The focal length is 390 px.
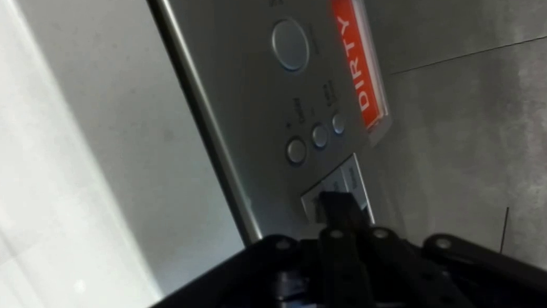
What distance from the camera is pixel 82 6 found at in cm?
10.5

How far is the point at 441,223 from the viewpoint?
3.136 feet

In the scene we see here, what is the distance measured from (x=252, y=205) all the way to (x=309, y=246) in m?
0.03

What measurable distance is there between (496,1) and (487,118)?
22.8 cm

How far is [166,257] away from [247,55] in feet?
0.26

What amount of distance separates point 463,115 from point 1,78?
34.60 inches

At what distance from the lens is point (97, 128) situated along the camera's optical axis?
106 mm

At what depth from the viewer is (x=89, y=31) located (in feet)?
0.35

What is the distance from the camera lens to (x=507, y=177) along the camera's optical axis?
2.783 feet

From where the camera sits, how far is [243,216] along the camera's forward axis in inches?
5.71

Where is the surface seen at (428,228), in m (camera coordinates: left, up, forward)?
(-0.391, -0.188, 0.973)

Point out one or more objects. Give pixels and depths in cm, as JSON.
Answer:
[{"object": "display panel", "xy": [353, 178], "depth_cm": 19.2}, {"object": "large round button", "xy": [290, 45], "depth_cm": 16.3}]

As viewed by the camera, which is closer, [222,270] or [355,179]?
[222,270]

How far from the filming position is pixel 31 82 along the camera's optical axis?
0.10 meters

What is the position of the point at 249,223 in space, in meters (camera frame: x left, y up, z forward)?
(0.009, -0.026, 0.146)

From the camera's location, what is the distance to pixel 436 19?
2.587ft

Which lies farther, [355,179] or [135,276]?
[355,179]

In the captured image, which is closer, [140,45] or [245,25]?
[140,45]
